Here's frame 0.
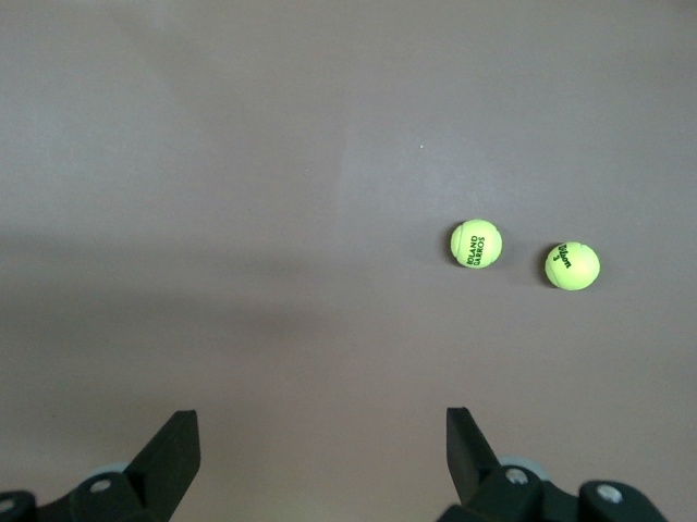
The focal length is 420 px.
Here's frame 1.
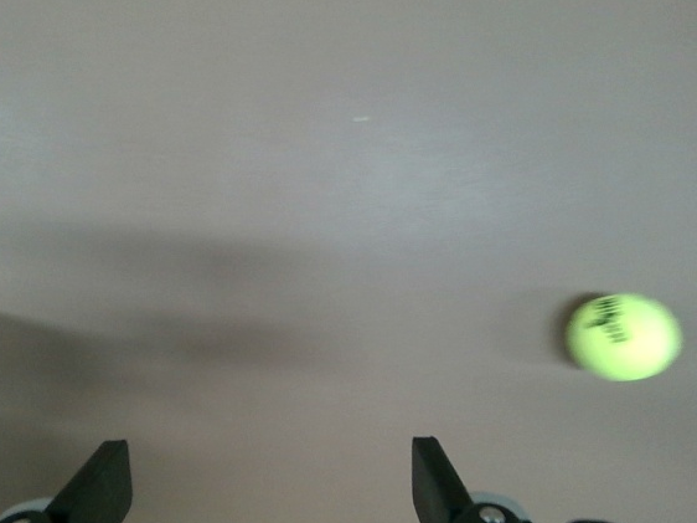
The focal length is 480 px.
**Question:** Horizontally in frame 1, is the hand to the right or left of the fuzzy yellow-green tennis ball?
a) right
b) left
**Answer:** b

